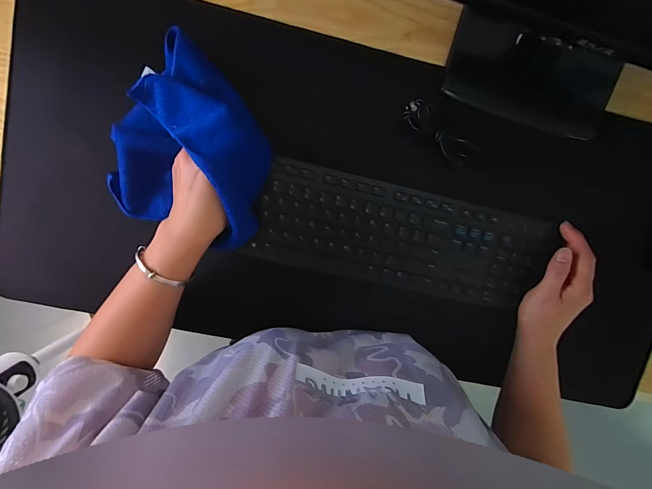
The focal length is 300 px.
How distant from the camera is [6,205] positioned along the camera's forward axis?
368 millimetres

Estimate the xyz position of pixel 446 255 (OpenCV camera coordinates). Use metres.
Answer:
(0.153, 0.014, 0.381)

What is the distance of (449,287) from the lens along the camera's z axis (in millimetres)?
392

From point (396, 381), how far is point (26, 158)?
19.47 inches

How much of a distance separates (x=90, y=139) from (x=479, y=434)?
1.777 ft

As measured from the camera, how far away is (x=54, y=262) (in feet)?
1.294

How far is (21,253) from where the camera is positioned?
38.0 cm

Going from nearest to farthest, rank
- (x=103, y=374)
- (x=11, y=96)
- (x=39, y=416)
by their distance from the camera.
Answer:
(x=39, y=416), (x=103, y=374), (x=11, y=96)

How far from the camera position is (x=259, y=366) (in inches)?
10.79

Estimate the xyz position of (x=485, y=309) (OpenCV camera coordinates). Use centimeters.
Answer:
(21.2, 8.6, 39.7)

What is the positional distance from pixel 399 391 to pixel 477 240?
21.6 cm

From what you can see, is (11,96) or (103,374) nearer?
(103,374)

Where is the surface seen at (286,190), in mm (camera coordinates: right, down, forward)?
(-47, -64, 358)

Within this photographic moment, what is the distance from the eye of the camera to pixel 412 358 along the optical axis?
0.306m

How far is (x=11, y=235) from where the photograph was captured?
375mm

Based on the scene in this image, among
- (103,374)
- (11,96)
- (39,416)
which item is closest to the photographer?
(39,416)

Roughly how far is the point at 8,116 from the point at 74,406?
34.2cm

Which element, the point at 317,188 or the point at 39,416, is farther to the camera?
the point at 317,188

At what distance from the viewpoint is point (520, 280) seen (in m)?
0.385

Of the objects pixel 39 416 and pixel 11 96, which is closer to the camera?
pixel 39 416

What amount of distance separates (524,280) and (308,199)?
294 mm

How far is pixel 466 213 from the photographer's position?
373mm

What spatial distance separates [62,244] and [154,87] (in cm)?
24.6
